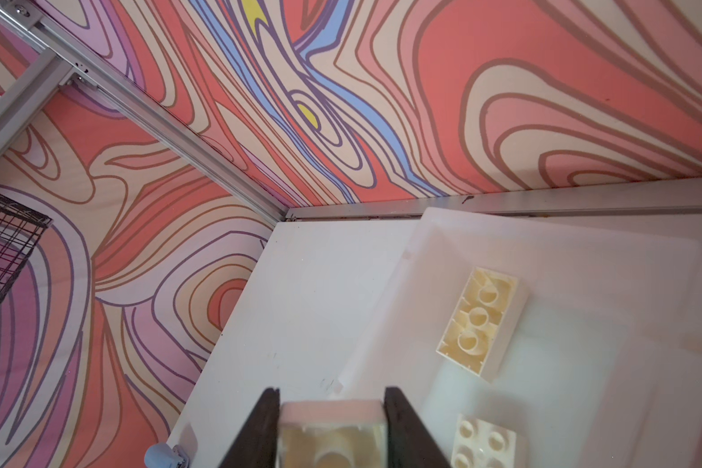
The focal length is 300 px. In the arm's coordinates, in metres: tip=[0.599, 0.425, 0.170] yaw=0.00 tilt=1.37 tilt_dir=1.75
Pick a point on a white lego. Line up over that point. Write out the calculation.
White lego: at (331, 447)
Spot straight below the gripper: (331, 404)
Gap right in the picture ≈ 0.005 m
Gap up in the picture ≈ -0.013 m
Picture right, in the arm's axes = (cos(yaw), sin(yaw)) = (cos(0.00), sin(0.00)) = (1.000, 0.000)
Picture up, in the arm's axes = (-sin(yaw), cos(yaw)) = (0.000, 1.000)
Move = gap right × picture right + gap up × picture up = 0.005 × (1.000, 0.000) + (-0.013) × (0.000, 1.000) = (0.005, -0.013) m
Target = tip + move = (0.599, 0.425) + (0.005, -0.013) = (0.604, 0.412) m
Length of the move = √(0.005² + (-0.013)²) = 0.014 m
Lined up to begin with (within 0.02 m)? 0.014 < 0.02, so yes
